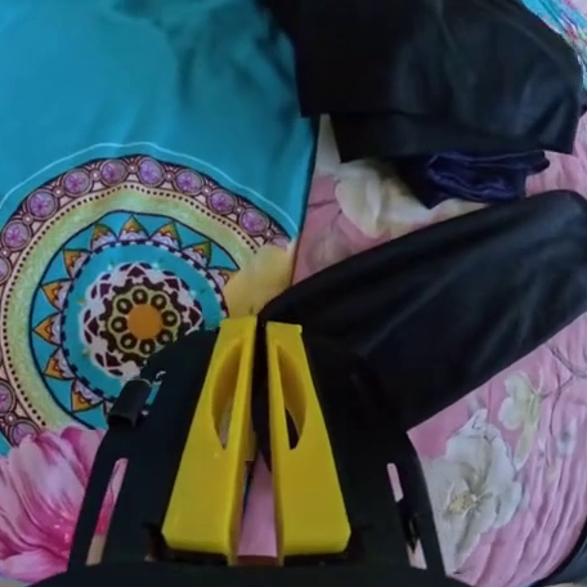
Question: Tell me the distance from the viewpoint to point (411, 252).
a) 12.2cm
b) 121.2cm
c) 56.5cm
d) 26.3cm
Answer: d)

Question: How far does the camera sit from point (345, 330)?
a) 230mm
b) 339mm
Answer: a)

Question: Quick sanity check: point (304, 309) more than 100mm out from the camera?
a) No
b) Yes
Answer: b)

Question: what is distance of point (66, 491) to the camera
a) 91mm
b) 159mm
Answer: b)

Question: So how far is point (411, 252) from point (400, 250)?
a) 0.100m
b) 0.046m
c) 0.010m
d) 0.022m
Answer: c)

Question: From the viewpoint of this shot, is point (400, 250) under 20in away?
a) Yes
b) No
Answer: a)

